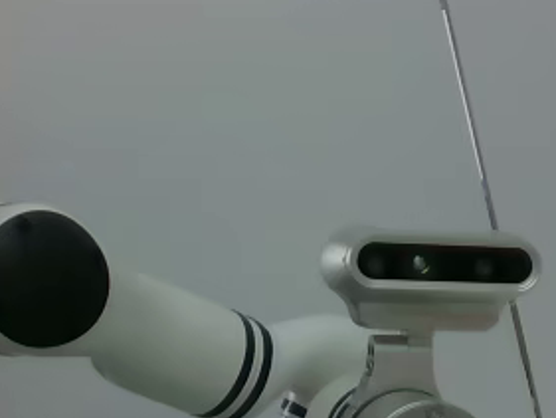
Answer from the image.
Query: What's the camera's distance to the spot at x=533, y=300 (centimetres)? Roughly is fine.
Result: 89 centimetres
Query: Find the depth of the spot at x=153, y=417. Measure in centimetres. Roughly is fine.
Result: 91 centimetres
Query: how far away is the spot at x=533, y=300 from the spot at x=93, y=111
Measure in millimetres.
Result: 361 millimetres
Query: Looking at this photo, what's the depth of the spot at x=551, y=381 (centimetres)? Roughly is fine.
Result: 89 centimetres
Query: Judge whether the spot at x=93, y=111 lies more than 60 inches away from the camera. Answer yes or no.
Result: No
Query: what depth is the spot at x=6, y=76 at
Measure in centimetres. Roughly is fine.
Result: 93 centimetres
